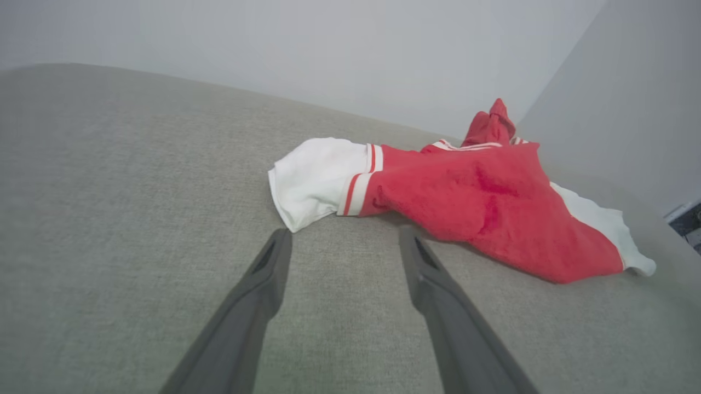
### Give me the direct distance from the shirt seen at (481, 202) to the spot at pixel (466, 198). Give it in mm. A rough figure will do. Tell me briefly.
17 millimetres or so.

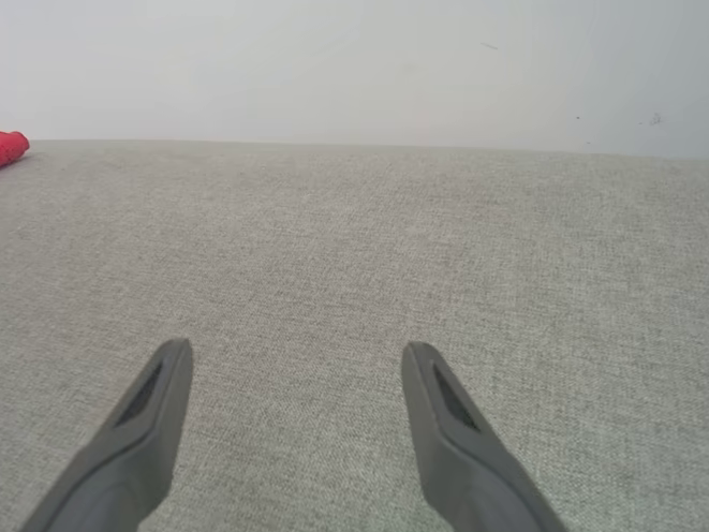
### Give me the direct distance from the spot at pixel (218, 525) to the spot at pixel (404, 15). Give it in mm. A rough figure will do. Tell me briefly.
486 millimetres or so.

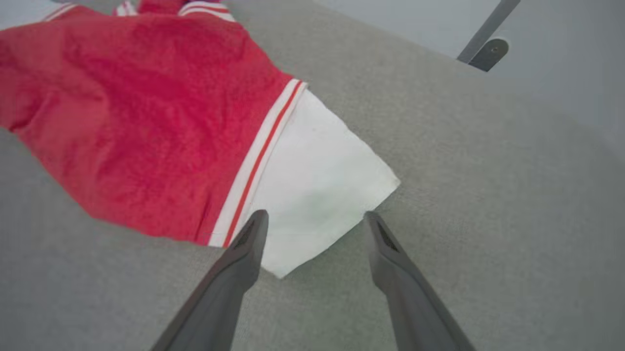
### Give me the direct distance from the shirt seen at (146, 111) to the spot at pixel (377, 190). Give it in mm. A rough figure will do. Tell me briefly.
191 millimetres or so.

